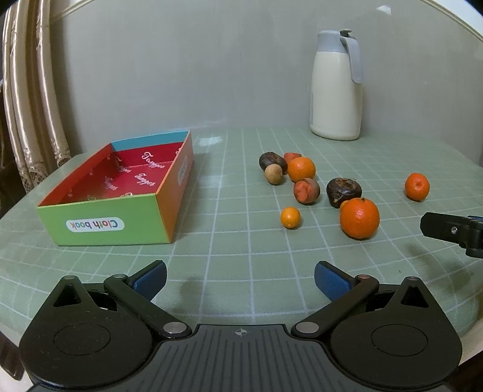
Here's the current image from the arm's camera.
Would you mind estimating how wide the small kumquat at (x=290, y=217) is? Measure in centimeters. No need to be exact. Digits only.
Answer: 2
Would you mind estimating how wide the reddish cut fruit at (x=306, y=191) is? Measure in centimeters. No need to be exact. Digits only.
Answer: 3
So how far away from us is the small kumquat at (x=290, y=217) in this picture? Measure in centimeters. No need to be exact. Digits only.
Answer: 22
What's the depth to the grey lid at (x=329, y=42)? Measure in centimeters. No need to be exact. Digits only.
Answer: 37
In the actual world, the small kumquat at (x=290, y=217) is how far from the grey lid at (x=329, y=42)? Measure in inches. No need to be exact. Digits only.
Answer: 17
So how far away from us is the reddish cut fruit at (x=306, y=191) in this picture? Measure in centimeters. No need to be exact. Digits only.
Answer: 25
